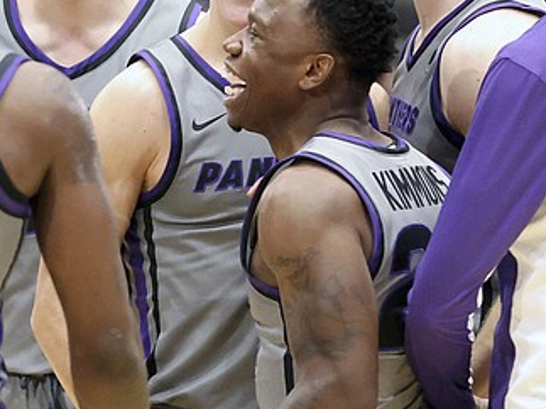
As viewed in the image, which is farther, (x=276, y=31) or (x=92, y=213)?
(x=276, y=31)

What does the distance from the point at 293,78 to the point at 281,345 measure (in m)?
0.57

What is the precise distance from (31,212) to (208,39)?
7.84ft

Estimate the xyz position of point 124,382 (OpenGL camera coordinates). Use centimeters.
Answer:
(-27, -33, -704)

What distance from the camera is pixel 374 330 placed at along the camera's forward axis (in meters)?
7.28

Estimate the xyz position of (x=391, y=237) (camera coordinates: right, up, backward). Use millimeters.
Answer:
(231, -64, -7472)

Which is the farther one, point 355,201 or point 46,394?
point 46,394

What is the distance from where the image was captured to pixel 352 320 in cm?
720

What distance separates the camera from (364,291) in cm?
726

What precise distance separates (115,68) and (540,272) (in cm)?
289

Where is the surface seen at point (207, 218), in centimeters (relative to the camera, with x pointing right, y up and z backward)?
(-15, -3, -897)

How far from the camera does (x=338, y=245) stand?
726 centimetres

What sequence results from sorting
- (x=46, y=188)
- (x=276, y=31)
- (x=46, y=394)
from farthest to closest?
(x=46, y=394) → (x=276, y=31) → (x=46, y=188)

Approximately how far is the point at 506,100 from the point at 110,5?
127 inches

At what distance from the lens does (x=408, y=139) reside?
871cm

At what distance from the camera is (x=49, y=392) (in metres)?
9.62

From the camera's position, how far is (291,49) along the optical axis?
7.93 meters

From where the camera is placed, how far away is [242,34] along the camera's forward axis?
8196mm

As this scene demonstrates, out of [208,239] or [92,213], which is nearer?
[92,213]

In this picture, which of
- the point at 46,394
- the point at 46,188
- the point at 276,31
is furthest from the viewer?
the point at 46,394

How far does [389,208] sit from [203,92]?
1.56 meters

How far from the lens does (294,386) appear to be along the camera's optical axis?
7.54 metres

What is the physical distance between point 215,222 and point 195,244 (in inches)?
2.8
